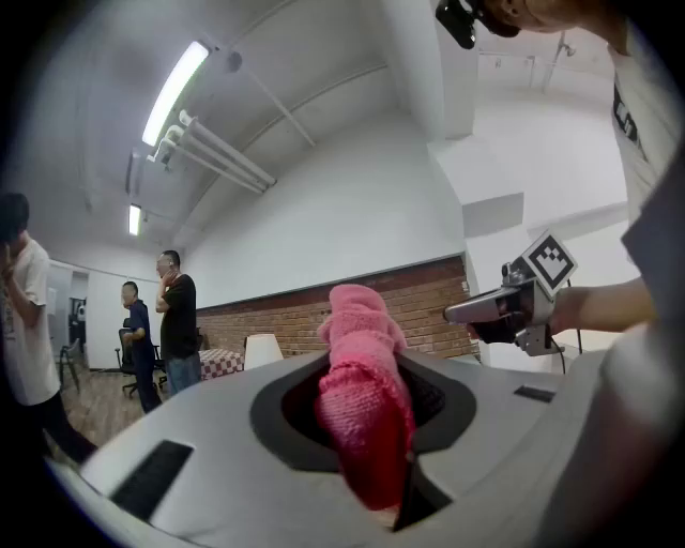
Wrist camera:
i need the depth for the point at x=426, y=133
approx. 102.7cm

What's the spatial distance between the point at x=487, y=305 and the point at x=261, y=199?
approx. 223.0cm

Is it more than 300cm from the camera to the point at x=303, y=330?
no

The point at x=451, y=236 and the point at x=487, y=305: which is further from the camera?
the point at x=451, y=236

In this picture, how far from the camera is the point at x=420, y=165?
approx. 102.7cm

